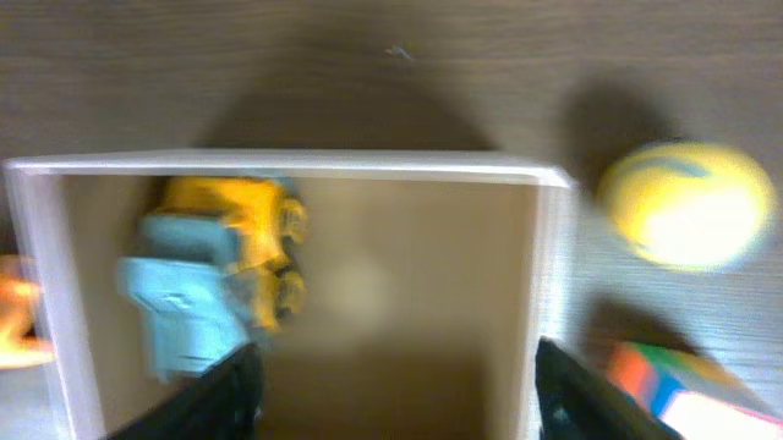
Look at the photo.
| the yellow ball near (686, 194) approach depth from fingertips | 79 millimetres |
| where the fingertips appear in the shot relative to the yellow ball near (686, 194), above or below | below |
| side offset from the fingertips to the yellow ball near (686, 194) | right: 121 millimetres |
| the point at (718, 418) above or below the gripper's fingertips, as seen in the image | below |
